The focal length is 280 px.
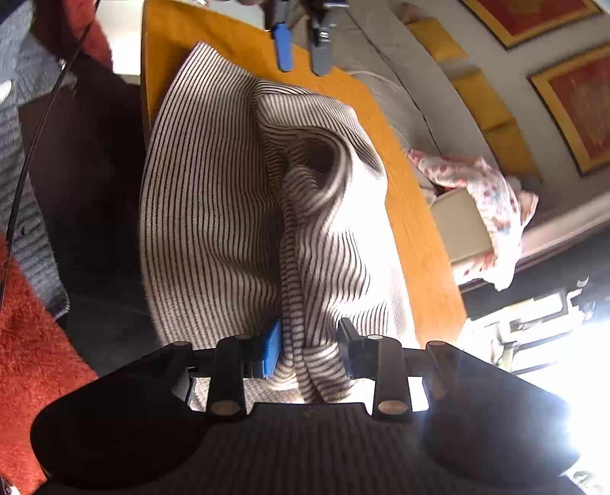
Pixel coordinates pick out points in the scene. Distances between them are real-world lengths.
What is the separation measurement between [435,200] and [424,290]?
23.76 inches

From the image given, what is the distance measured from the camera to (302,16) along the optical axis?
1.037m

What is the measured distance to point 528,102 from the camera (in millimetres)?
1134

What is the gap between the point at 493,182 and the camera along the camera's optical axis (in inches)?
29.95

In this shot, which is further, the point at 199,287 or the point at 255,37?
the point at 255,37

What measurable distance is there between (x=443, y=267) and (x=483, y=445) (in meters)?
0.526

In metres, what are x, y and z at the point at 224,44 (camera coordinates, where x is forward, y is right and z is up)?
(0.274, -0.107, 0.270)

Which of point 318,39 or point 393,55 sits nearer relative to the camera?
point 318,39

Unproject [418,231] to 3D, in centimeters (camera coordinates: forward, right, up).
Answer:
(47.1, 19.2, 4.6)

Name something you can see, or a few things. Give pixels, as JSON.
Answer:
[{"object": "orange rug", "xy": [30, 342]}]

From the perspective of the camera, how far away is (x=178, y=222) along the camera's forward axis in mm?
160

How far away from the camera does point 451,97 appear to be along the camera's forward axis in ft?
4.321

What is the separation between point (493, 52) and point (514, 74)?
210mm

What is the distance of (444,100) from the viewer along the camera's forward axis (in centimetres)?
134.1

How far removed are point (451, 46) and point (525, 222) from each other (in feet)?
4.442

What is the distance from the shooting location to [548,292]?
1036 mm

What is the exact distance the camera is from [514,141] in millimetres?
1214

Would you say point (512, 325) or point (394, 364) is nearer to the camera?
point (394, 364)
